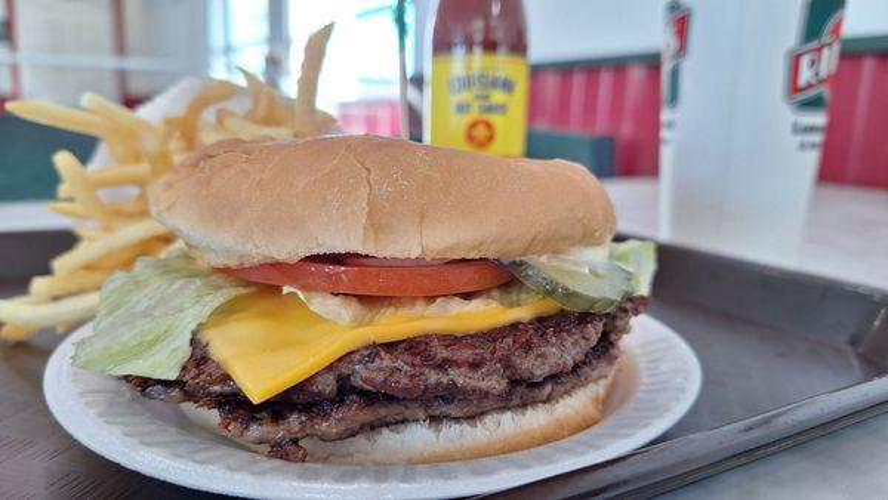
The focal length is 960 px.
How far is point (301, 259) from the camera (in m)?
0.233
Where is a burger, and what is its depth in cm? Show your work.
Position in the image: (375, 301)
Endpoints: (104, 301), (646, 301)
Size in the image = 646 - 104 = 542 px
Real size ~ 13.1 cm
Distance from the camera = focal length * real size / size in the image = 960 * 13.1 / 542 = 23.2 cm
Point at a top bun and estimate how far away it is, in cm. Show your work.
Position in the image: (375, 203)
Endpoints: (148, 194), (610, 207)
Size in the image = sqrt((610 - 148)**2 + (207 - 194)**2) = 462 px
Real size ~ 11.3 cm
Distance from the camera = focal length * real size / size in the image = 960 * 11.3 / 462 = 23.5 cm
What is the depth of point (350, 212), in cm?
22.6
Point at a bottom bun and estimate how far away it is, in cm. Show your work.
Position in the image: (453, 431)
Endpoints: (196, 422), (601, 416)
Size in the image = sqrt((601 - 196)**2 + (422 - 416)**2) = 405 px
Real size ~ 9.9 cm
Distance from the camera = focal length * real size / size in the image = 960 * 9.9 / 405 = 23.5 cm
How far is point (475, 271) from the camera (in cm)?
23.8
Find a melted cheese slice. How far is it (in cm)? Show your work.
Position in the image: (315, 340)
Endpoints: (209, 346), (558, 308)
Size in the image = sqrt((558 - 209)**2 + (346 - 308)**2) = 351 px
Real size ~ 8.3 cm
Distance from the camera = focal length * real size / size in the image = 960 * 8.3 / 351 = 22.7 cm
